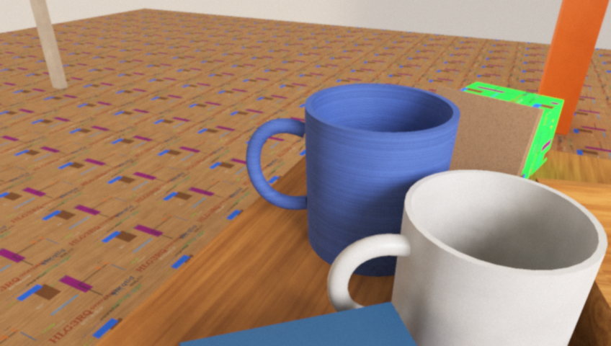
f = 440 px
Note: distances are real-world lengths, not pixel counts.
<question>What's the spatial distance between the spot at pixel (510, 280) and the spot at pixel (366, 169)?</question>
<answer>10 centimetres</answer>
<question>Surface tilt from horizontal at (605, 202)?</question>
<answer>90 deg</answer>
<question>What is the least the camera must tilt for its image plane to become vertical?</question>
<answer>28 deg</answer>
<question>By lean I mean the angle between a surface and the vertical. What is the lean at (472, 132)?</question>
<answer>17 deg</answer>
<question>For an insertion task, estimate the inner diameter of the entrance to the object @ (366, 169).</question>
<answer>9 centimetres</answer>
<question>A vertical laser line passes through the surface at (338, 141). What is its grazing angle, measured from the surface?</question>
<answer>1 deg</answer>
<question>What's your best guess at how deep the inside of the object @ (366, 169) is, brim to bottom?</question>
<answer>9 centimetres</answer>
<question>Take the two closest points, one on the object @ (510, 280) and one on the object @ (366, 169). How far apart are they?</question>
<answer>1 centimetre</answer>
